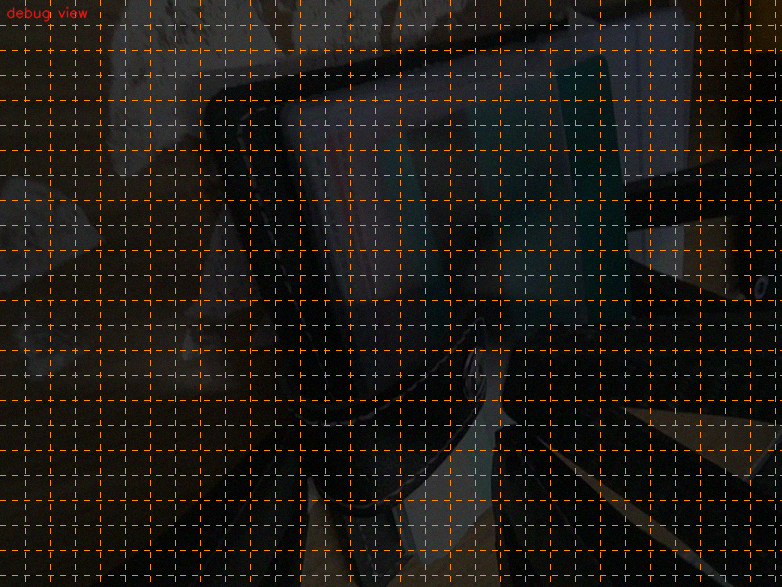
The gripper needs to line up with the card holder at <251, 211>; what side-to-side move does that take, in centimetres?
2.3 centimetres left
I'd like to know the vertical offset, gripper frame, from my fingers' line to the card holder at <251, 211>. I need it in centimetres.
4.6 centimetres up
